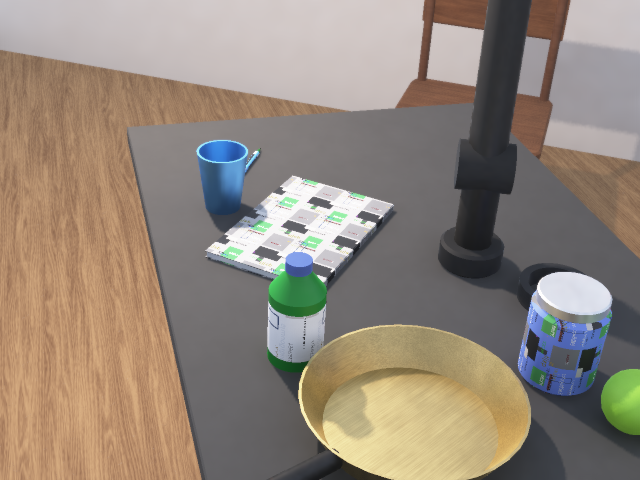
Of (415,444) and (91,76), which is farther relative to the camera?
(91,76)

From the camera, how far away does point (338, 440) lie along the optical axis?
937mm

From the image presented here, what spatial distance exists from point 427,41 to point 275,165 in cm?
146.3

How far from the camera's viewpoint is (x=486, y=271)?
1.201 metres

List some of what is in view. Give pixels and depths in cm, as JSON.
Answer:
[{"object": "book", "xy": [301, 228], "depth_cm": 127.4}, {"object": "pan", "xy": [410, 407], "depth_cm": 98.5}]

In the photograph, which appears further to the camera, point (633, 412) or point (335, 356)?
point (335, 356)

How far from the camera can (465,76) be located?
3.516m

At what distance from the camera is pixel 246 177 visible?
4.640 feet

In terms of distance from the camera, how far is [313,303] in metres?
0.986

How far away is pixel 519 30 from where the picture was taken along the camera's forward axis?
1.066 metres

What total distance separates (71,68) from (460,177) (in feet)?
10.429

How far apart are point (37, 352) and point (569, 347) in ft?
5.634

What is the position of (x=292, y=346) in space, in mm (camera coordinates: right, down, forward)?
(-31, 118, 1010)

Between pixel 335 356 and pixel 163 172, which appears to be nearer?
pixel 335 356

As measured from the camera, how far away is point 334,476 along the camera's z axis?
0.901m

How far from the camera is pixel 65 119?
354.1cm

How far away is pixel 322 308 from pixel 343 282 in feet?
0.614

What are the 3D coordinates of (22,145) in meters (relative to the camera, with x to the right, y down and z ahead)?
(-1.093, -0.347, 3.338)
